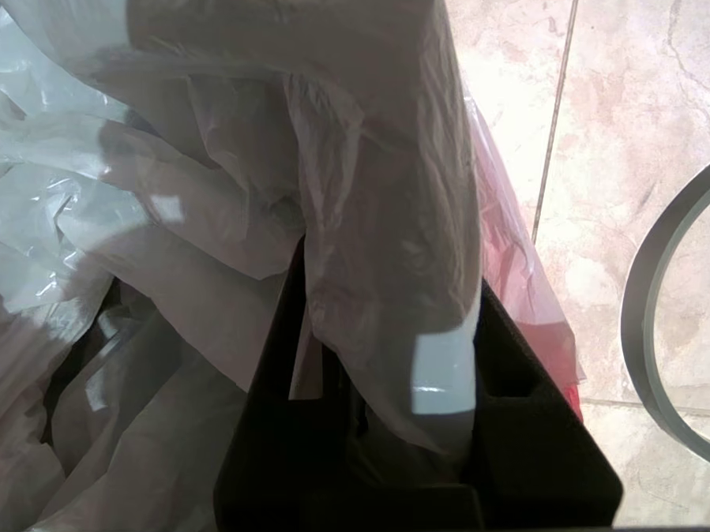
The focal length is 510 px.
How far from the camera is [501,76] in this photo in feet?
0.955

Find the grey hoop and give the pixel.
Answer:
[648,305]

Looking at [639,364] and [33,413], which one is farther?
[639,364]

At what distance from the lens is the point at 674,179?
1.004 feet

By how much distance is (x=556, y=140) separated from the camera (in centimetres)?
29.9

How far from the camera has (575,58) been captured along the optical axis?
0.292 m

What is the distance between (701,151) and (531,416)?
30.4cm

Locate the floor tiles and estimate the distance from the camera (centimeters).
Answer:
[700,71], 29.7 centimeters

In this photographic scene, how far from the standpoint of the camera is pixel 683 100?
299 millimetres

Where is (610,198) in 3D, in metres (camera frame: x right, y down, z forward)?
(0.152, -0.040, 0.306)

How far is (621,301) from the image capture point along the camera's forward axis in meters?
0.317

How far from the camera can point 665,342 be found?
317mm

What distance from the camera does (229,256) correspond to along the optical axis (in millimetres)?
156

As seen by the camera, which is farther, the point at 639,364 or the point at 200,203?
the point at 639,364

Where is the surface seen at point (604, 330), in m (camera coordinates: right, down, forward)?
(0.154, 0.040, 0.320)

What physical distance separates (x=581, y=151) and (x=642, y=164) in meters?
0.038

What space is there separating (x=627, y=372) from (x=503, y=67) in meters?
0.203

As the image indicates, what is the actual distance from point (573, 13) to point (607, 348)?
20.0cm
